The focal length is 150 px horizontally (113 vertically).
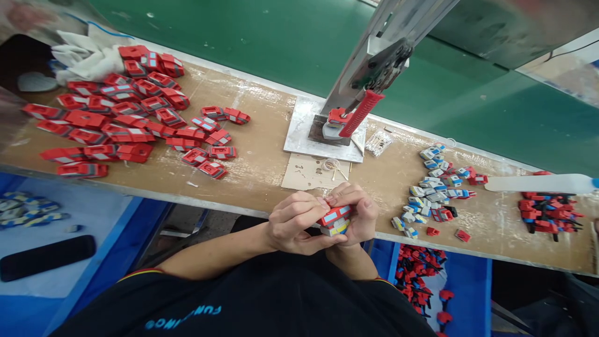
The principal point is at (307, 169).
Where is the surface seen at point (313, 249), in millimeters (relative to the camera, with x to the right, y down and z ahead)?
(7, 128, 177)

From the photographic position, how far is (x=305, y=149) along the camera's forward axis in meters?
0.342

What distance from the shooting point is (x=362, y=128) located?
1.268ft

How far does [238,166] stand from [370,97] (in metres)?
0.294

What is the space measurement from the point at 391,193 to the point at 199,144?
48.5cm

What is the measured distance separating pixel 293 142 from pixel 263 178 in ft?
0.424

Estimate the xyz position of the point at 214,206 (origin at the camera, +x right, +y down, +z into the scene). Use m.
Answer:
(-0.194, 0.101, 0.305)

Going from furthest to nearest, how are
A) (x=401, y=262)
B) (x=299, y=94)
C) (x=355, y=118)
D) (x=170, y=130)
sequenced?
(x=401, y=262), (x=299, y=94), (x=170, y=130), (x=355, y=118)

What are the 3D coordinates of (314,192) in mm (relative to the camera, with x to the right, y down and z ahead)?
(17, 70, 344)

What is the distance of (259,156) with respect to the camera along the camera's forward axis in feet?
1.111

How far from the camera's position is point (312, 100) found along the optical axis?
0.375 m

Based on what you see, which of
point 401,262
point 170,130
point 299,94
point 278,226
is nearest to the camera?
point 278,226

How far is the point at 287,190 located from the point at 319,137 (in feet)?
0.570

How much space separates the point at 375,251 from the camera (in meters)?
0.558

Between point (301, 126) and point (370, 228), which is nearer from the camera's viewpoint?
point (370, 228)

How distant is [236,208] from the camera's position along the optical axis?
1.023 ft

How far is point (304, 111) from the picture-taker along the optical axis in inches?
14.35

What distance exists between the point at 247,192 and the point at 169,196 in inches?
5.79

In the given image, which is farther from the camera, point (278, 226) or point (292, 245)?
point (292, 245)

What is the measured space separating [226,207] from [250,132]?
0.227m

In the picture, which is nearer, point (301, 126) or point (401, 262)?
point (301, 126)

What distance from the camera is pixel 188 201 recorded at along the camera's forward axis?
0.296 meters

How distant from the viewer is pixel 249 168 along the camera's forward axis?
32.7 cm
